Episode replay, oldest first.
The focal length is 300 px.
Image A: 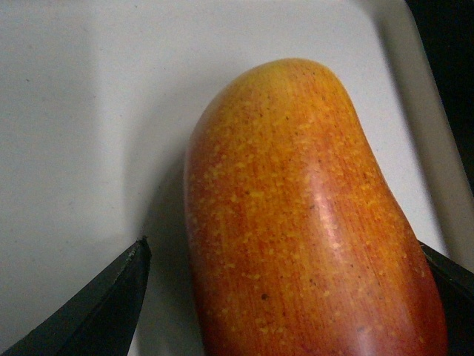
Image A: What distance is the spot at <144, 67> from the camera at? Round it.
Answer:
It's roughly 0.11 m from the lens.
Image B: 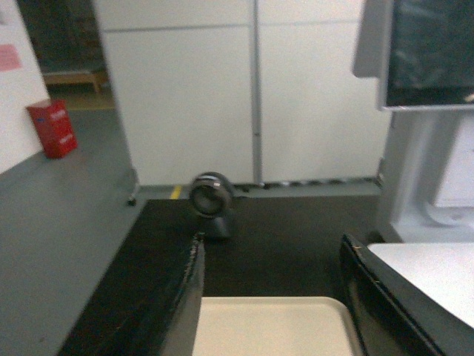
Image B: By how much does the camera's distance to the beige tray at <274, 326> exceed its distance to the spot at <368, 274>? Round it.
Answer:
The gap is 0.36 m.
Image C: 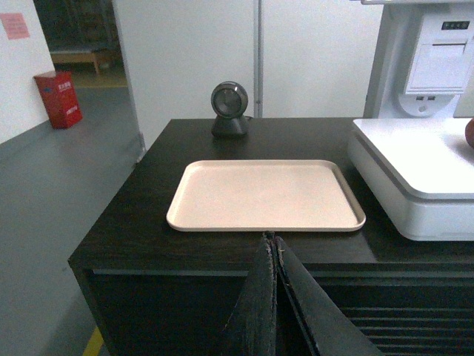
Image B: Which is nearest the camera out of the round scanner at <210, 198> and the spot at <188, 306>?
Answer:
It's the spot at <188, 306>.
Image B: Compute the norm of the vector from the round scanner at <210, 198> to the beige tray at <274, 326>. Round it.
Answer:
Approximately 0.26 m.
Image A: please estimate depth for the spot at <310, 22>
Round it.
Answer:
Roughly 0.13 m from the viewpoint.
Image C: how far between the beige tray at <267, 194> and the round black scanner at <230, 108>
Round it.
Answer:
Somewhere around 0.31 m.
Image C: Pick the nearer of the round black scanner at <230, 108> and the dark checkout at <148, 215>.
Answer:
The dark checkout.
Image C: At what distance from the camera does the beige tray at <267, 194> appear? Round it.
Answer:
That's 0.53 m.
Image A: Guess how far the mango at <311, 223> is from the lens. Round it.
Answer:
That's 0.06 m.
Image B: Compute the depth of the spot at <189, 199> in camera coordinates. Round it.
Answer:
0.60 m.
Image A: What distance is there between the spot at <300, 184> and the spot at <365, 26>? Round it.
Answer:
Best guess: 0.11 m.
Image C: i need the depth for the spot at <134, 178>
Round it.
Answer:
Looks like 0.60 m.
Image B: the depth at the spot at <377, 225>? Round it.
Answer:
Approximately 0.60 m.
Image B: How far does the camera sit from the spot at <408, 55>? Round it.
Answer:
That's 0.36 m.
